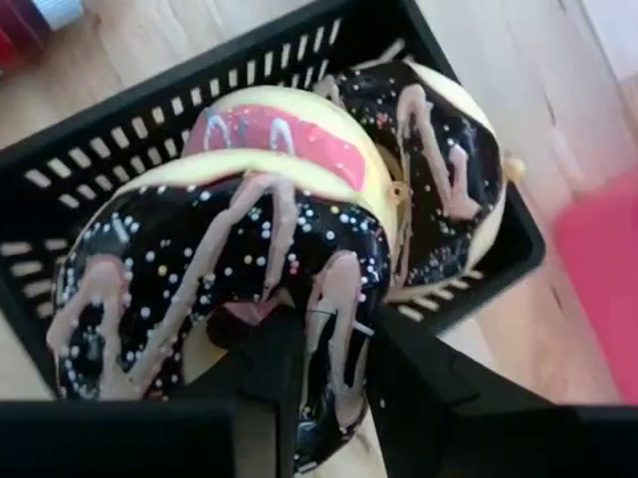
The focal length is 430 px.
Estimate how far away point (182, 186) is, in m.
0.088
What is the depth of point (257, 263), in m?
0.088
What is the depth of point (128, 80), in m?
0.179
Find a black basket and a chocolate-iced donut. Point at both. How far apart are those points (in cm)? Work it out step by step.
Black basket: at (17, 201), depth ~ 13.0 cm
Chocolate-iced donut: at (416, 112), depth ~ 12.7 cm
Difference in the image plane ~ 12.3 cm
Depth difference = 13.0 - 12.7 = 0.3 cm
Total distance = sqrt(difference in the image plane**2 + depth difference**2) = sqrt(12.3**2 + 0.3**2) = 12.3 cm
